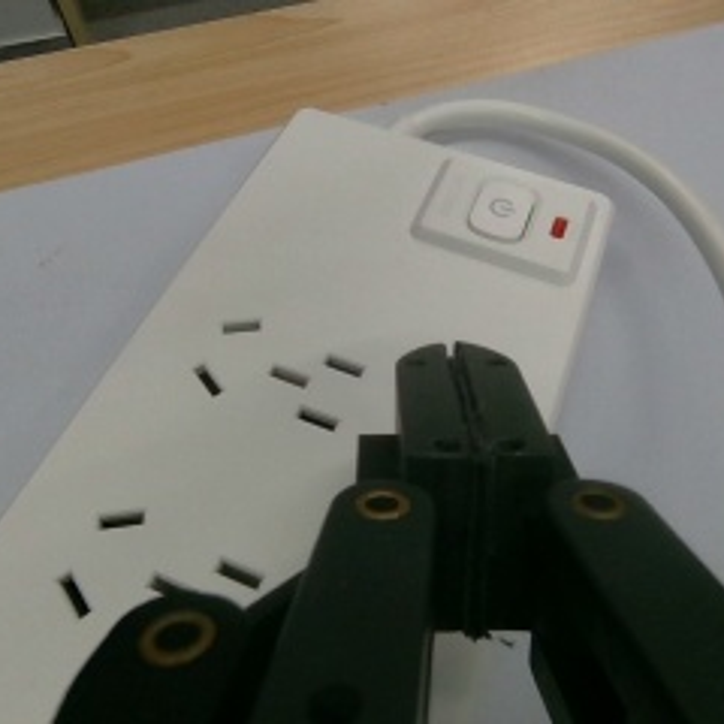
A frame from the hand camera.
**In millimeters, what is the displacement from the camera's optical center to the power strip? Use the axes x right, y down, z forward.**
[2, -27, 149]

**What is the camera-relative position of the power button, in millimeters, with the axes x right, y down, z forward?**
[29, -38, 154]

